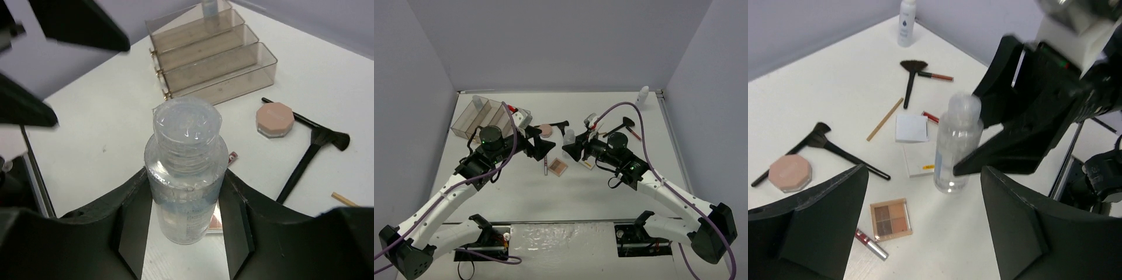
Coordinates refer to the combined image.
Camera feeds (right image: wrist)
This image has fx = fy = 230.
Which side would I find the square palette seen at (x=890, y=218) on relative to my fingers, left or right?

Left

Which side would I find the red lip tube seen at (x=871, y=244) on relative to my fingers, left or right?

Left

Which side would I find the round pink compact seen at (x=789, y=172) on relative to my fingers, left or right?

Left

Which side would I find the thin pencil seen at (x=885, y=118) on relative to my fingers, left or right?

Left

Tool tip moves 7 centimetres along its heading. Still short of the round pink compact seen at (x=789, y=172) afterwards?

Yes

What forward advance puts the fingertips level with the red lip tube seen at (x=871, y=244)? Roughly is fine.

3 centimetres

